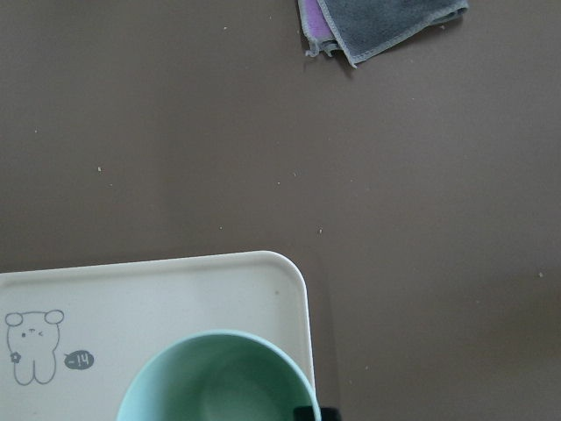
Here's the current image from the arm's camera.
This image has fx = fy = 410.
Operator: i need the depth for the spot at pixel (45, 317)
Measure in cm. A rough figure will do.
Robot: Estimated at 36 cm.
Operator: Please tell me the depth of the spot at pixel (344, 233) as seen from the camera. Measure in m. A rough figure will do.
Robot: Roughly 0.33 m.
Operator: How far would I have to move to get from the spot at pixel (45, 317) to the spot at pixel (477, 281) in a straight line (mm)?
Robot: Around 365 mm.
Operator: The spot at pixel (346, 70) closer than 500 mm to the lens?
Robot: yep
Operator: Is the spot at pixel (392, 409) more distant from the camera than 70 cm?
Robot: nope
